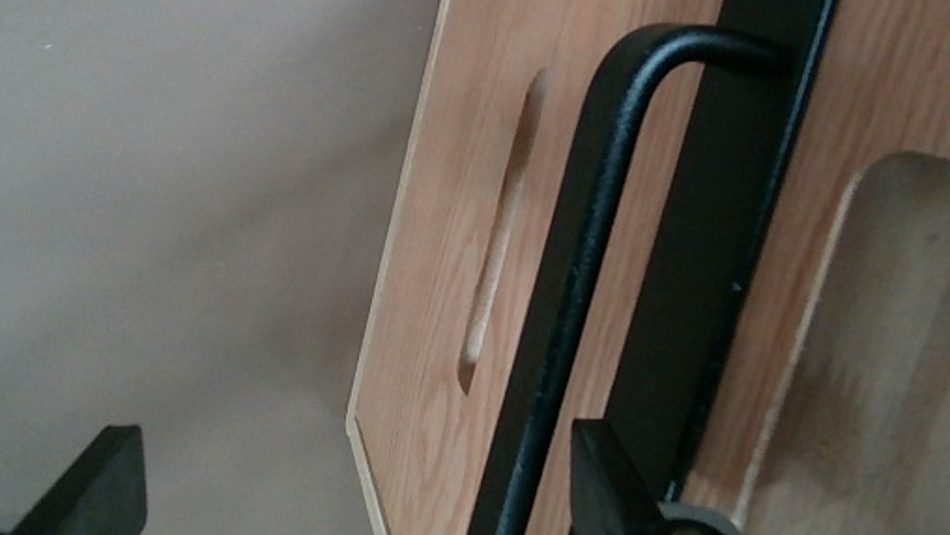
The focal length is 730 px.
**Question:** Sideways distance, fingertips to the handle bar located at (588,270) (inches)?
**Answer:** right: 1.9

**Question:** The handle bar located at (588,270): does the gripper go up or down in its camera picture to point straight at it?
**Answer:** up

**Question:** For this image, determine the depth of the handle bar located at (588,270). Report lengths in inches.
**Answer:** 5.7

